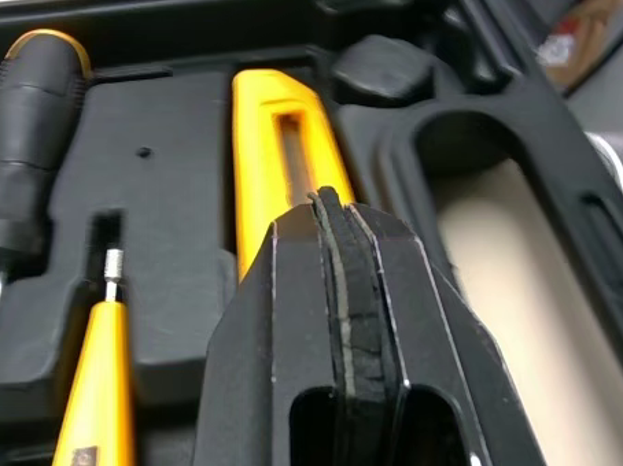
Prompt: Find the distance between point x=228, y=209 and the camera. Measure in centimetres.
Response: about 12.8 cm

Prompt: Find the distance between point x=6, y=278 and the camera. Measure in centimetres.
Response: about 11.6 cm

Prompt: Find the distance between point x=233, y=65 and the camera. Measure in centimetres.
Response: about 17.1 cm

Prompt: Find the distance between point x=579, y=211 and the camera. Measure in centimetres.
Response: about 12.0 cm

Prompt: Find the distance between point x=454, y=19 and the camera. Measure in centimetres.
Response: about 16.6 cm

